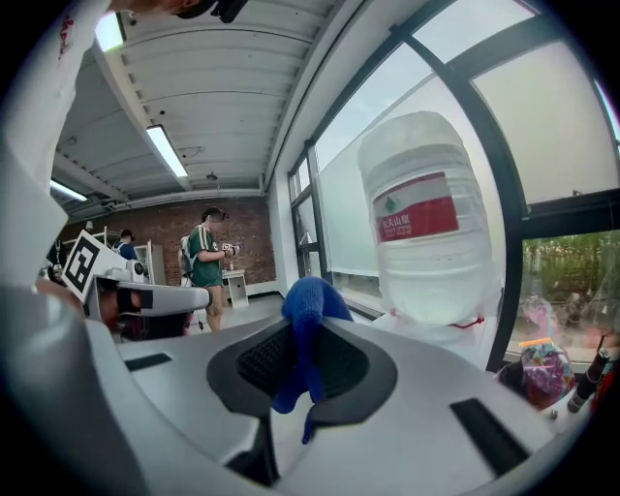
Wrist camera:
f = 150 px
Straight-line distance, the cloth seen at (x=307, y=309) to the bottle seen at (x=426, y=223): 23.6 cm.
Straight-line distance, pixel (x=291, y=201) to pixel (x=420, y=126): 267.9 cm.
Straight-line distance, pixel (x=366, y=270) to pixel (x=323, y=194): 110.7 cm.
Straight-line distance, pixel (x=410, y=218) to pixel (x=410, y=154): 11.6 cm.
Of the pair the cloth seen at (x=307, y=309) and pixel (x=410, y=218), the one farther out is pixel (x=410, y=218).
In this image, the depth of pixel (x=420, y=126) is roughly 18.7 cm.
